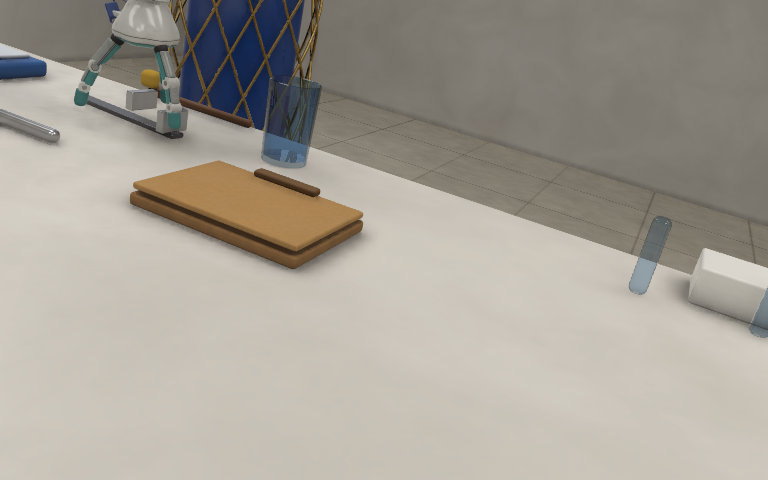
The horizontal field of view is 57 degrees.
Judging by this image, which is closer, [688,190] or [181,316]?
[181,316]

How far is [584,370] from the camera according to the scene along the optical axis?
65.5cm

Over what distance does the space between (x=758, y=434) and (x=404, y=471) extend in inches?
13.45

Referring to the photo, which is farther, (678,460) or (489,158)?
(489,158)

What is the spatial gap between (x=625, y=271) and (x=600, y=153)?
13.642 ft

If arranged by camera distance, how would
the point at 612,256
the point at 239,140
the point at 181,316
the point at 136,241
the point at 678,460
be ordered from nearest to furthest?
the point at 678,460, the point at 181,316, the point at 136,241, the point at 612,256, the point at 239,140

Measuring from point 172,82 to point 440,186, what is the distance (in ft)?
9.64

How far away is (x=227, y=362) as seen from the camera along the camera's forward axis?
54.9 centimetres

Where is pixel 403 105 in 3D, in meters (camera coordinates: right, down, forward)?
(0.148, -1.022, 5.368)

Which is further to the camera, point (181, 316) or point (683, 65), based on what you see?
point (683, 65)

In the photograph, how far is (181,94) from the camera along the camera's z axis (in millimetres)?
1999

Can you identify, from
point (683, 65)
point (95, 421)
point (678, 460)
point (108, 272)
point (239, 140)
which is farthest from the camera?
point (683, 65)

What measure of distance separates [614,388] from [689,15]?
4426 mm

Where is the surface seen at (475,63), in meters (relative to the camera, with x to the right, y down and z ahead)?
(0.655, -1.264, 5.056)

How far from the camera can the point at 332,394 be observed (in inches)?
21.21

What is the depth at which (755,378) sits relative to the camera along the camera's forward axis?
713mm

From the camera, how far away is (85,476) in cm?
41.3

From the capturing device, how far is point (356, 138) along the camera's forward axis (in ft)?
14.61

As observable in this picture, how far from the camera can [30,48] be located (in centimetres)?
446.0

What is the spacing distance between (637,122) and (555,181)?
761 mm

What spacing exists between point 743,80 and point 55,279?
465.7cm

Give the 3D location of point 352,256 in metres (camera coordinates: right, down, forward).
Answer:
(-0.035, 0.018, 0.787)

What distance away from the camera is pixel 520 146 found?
5.08m
